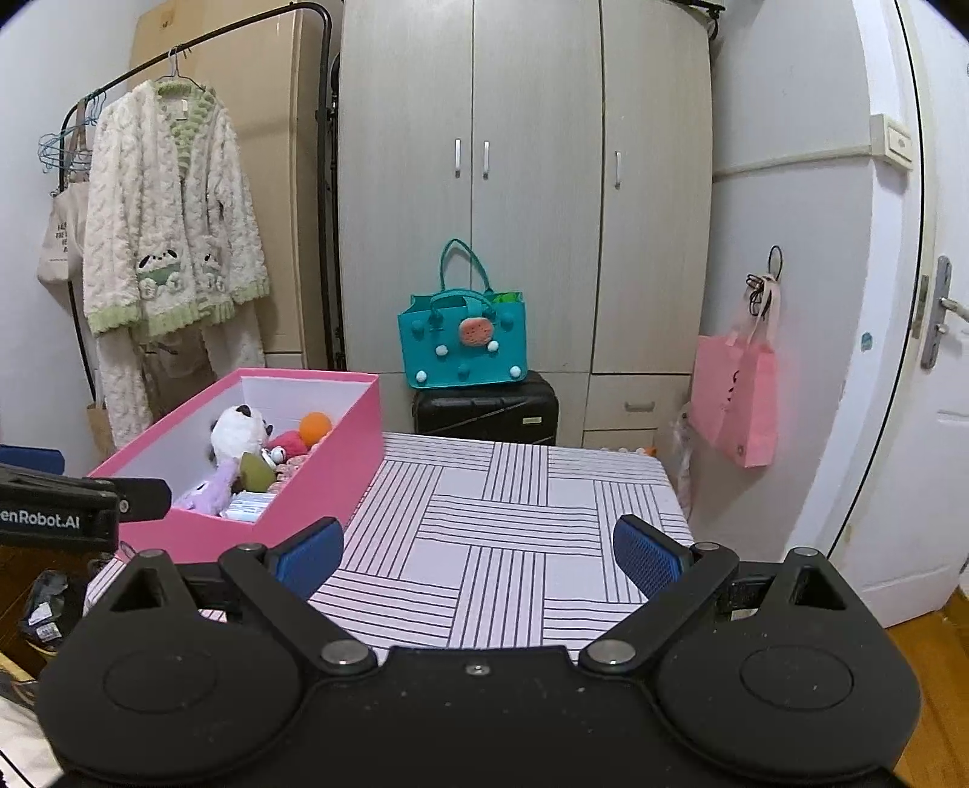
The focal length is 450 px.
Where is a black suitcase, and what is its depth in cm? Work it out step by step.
Position in the image: (485, 410)
Edge pixels: (412, 398), (559, 409)
Apparent size = √((559 − 412)² + (409 − 398)²) = 147 px
Physical size ≈ 36.1 cm
Distance = focal length × physical size ÷ apparent size = 450 × 36.1 ÷ 147 = 110.5 cm
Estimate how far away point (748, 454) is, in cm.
87.1
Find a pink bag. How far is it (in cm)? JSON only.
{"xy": [736, 394], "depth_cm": 93.7}
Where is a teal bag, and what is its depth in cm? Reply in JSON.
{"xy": [464, 340], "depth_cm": 102.6}
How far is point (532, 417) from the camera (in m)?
1.097
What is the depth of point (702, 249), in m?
1.145
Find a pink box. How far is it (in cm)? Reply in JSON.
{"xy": [327, 467], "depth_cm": 37.7}
